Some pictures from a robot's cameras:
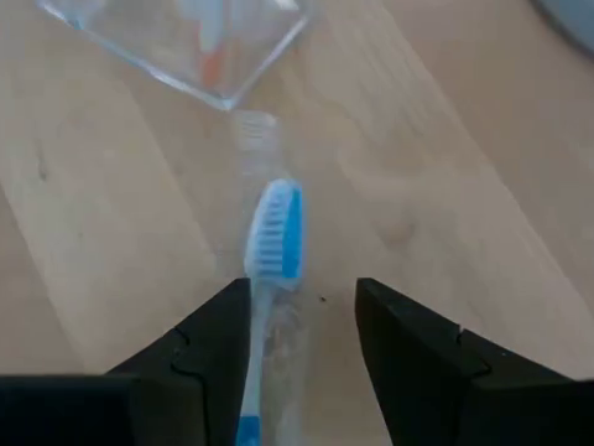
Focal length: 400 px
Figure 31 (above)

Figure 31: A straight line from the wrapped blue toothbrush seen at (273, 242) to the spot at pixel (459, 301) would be 6.0cm long.
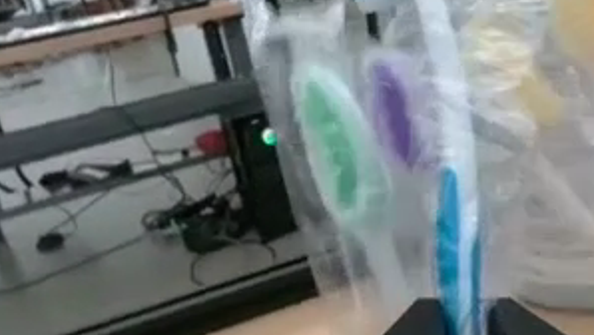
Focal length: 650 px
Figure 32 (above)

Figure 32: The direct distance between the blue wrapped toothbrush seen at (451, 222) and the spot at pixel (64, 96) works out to 346.5cm.
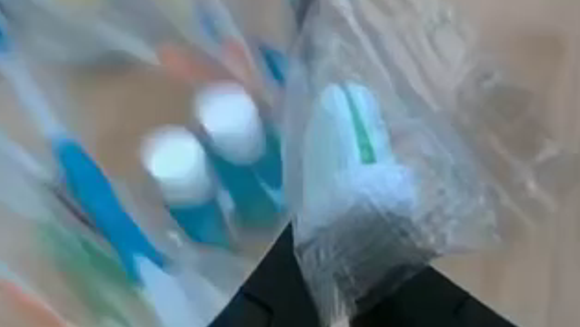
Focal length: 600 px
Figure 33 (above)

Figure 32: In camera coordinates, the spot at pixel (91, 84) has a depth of 338.5cm.
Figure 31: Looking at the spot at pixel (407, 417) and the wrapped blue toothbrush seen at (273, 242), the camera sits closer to the spot at pixel (407, 417).
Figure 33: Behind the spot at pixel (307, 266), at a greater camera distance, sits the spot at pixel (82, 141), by 26.6cm.
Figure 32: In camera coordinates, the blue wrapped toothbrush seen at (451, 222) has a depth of 10.4cm.
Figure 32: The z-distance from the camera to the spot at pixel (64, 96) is 336.3cm.
